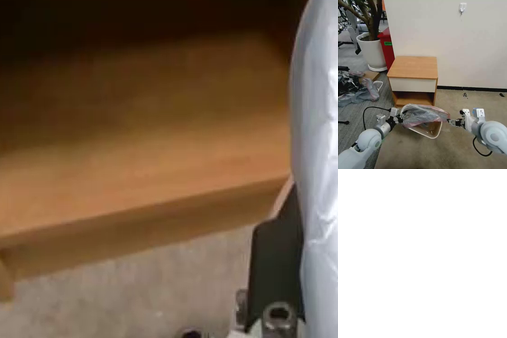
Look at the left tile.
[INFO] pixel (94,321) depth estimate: 45.4 centimeters.
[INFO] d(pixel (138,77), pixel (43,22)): 14.2 centimeters.
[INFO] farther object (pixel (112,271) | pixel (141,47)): Pixel (141,47).
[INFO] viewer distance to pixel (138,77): 54.3 centimeters.
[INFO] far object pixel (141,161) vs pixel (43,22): Pixel (43,22).
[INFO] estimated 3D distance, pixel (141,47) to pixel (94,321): 25.6 centimeters.
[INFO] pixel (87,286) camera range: 47.4 centimeters.
